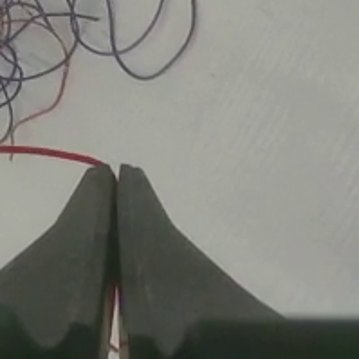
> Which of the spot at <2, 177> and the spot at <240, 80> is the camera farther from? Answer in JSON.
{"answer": "spot at <2, 177>"}
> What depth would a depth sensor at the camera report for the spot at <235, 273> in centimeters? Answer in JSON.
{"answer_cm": 38.1}
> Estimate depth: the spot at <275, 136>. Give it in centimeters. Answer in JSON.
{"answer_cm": 36.9}
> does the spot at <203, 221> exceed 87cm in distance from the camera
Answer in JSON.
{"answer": false}
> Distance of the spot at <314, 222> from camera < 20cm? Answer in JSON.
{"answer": false}
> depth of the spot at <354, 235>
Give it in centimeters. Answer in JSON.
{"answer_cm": 35.5}
